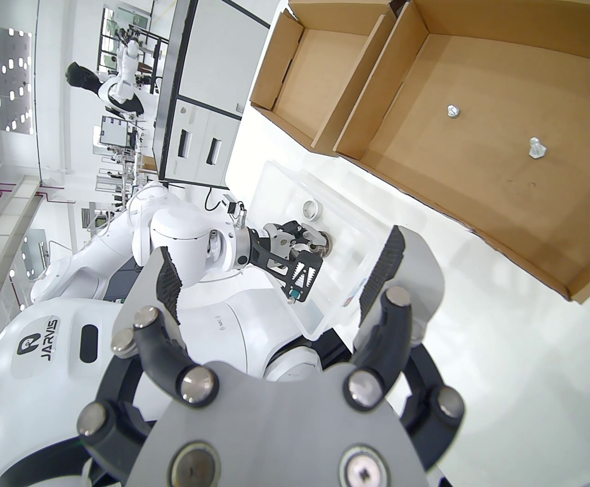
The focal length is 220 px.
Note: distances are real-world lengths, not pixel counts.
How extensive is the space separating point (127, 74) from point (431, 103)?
2.00m

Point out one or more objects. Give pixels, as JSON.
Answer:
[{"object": "clear plastic bin", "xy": [331, 294]}]

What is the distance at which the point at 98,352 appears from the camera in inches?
13.22

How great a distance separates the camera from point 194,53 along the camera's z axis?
29.63 inches

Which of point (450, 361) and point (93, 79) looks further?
point (93, 79)

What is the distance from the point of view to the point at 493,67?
0.761 ft

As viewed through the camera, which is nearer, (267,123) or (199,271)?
(199,271)

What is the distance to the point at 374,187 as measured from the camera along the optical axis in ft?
1.20

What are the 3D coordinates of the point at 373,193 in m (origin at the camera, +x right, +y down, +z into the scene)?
(0.153, -0.074, 0.367)

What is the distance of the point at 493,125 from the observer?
23.7 cm

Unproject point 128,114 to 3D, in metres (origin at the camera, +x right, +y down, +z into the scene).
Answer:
(-1.329, -1.065, 1.867)

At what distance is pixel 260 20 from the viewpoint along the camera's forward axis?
0.78 m

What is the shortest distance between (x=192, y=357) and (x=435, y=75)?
1.970 feet

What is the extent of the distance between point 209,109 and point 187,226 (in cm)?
80.7

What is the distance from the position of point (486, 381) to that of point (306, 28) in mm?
744

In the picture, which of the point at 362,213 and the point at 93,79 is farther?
the point at 93,79

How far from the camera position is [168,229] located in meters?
0.27

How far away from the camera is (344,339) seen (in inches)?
16.20
